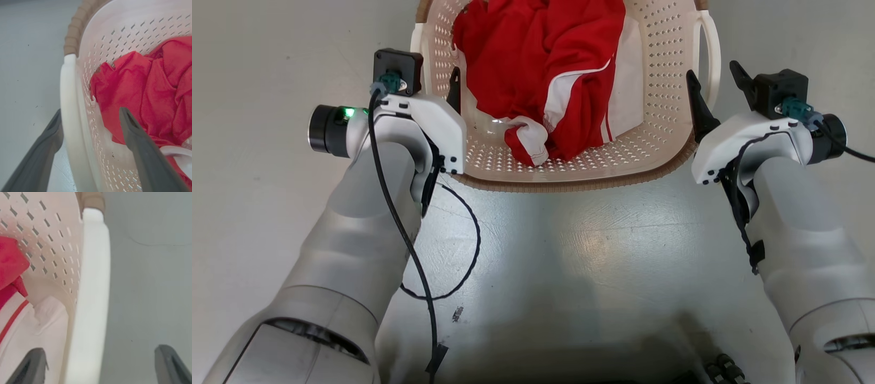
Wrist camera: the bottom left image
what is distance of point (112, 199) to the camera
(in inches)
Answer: ~12.0in.
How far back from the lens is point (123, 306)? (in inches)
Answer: ~10.2in.
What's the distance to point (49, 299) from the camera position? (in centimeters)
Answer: ~21.8cm.
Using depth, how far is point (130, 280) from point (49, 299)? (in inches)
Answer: ~3.4in.
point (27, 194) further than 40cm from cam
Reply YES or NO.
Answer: NO.
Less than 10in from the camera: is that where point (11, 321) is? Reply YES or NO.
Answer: YES.
